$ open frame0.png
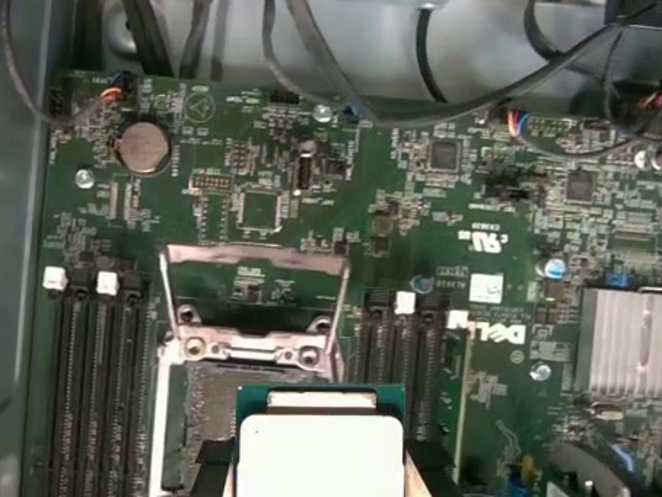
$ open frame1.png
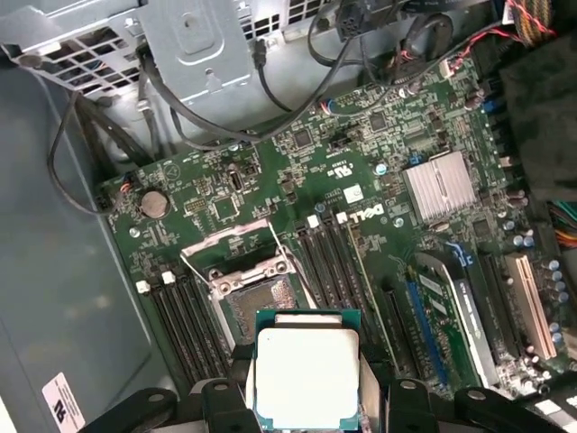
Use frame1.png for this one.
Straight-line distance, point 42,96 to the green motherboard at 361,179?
approximately 24 cm
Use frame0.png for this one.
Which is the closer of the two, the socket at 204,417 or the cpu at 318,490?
the cpu
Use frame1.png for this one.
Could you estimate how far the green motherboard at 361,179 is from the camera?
approximately 28 cm
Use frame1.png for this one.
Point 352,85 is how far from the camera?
approximately 28 cm
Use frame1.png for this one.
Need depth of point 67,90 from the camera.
approximately 25 cm
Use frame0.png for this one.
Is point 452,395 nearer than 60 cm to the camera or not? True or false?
true
